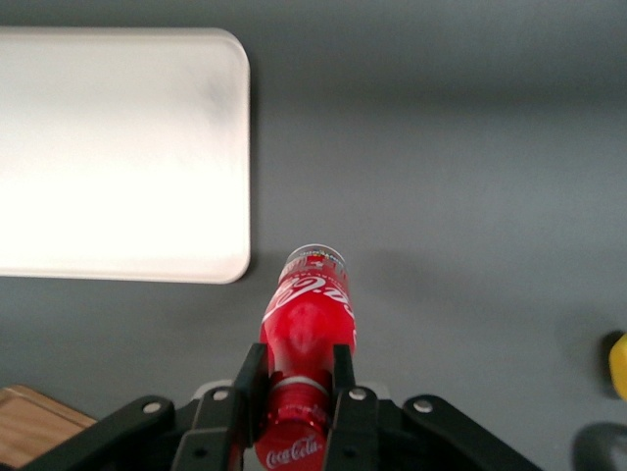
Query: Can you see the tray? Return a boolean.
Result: True
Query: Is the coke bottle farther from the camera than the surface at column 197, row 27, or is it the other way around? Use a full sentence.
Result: As for the coke bottle and the surface at column 197, row 27, the farther away is the surface at column 197, row 27.
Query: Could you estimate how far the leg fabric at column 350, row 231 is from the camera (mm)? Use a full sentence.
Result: I can't find the leg fabric in this picture.
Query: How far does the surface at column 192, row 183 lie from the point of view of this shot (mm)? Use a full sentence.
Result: The range from the camera to the surface at column 192, row 183 is 419 mm.
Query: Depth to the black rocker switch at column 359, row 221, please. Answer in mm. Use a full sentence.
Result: I'd need a view that shows the black rocker switch, and this one doesn't.
